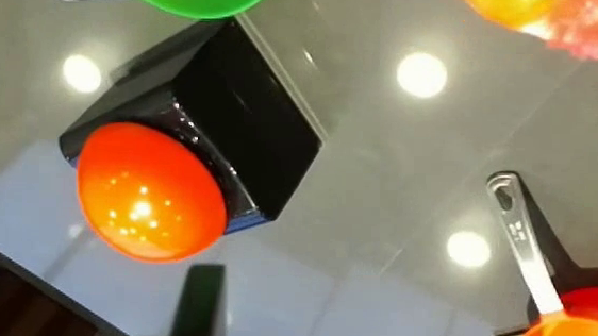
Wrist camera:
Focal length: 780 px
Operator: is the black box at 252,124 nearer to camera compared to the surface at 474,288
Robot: Yep
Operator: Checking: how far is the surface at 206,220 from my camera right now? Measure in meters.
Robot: 0.407 meters from the camera.
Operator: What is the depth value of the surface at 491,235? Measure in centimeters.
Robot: It's roughly 46.6 centimeters from the lens.
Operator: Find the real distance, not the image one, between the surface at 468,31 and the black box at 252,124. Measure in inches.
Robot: Around 4.8 inches, point to point.
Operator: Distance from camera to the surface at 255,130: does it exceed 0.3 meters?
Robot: Yep
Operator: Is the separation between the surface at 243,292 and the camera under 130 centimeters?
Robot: Yep
